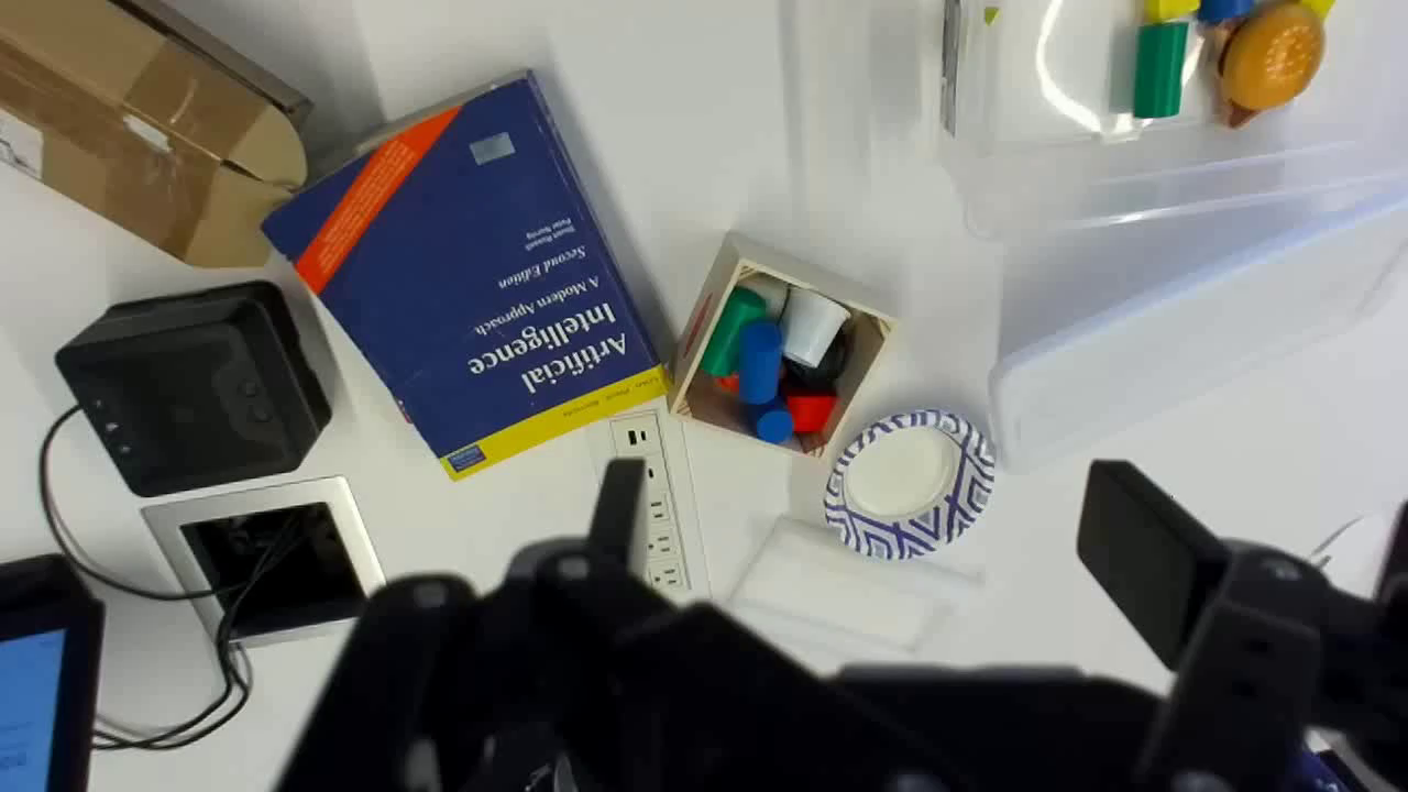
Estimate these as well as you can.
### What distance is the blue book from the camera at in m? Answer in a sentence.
It's roughly 0.546 m from the lens.

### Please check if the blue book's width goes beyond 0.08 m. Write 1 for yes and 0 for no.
1

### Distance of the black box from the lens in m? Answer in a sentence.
It's about 0.527 m away.

